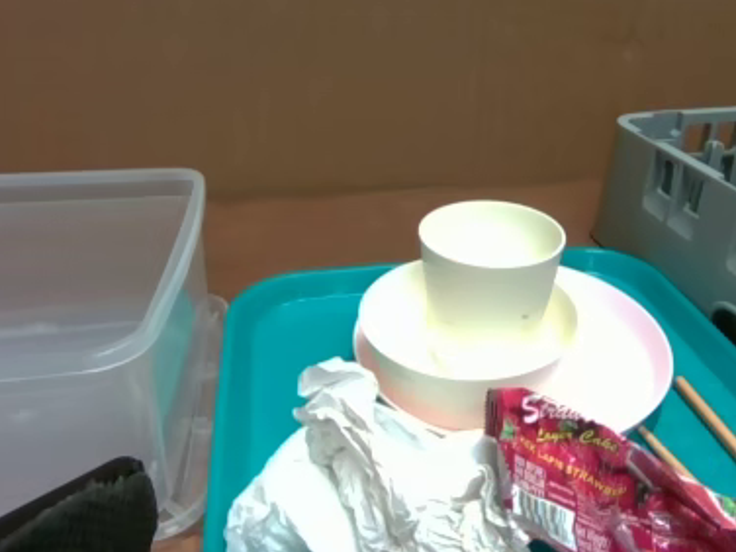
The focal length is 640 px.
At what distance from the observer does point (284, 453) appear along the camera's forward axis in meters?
0.29

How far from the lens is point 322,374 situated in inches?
11.16

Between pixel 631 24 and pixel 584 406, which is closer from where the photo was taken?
pixel 584 406

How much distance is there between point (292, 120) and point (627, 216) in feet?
0.99

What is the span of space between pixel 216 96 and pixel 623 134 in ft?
1.12

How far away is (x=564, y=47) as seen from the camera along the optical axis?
0.57 meters

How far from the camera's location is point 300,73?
1.835 feet

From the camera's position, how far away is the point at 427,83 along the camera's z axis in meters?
0.57

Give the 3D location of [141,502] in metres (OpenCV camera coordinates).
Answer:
(-0.032, 0.033, 0.098)

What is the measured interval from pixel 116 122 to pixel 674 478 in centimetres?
50.7

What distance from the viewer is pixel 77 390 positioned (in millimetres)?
243

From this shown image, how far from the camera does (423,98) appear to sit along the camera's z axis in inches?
22.83

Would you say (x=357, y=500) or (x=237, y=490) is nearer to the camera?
(x=357, y=500)

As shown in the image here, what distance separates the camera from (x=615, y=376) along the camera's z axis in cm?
35.3

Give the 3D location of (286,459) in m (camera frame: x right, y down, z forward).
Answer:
(-0.034, 0.079, 0.284)

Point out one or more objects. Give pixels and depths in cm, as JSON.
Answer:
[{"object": "plate", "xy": [625, 355], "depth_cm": 36.8}, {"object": "cup", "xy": [492, 267], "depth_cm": 30.1}]

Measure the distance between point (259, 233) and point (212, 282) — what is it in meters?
0.08
